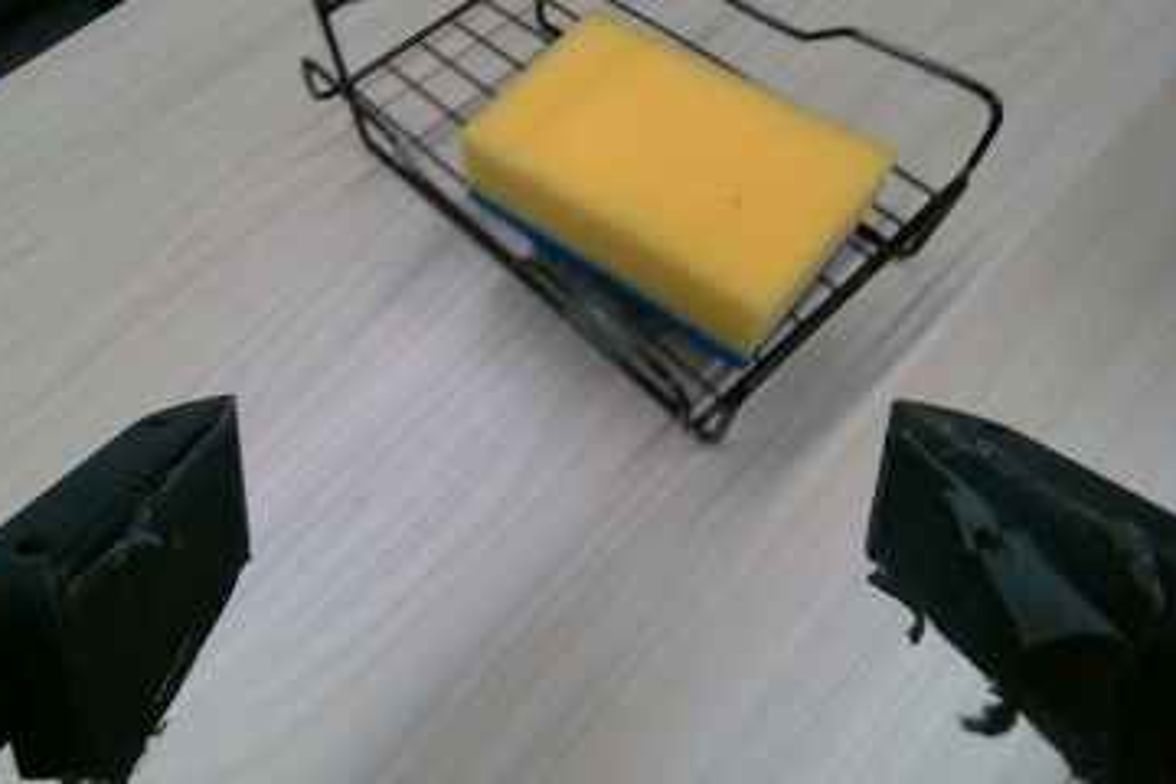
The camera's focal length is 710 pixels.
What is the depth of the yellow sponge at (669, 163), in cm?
23.3
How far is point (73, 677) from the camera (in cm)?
6.0
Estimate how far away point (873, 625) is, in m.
0.208
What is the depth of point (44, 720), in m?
0.061
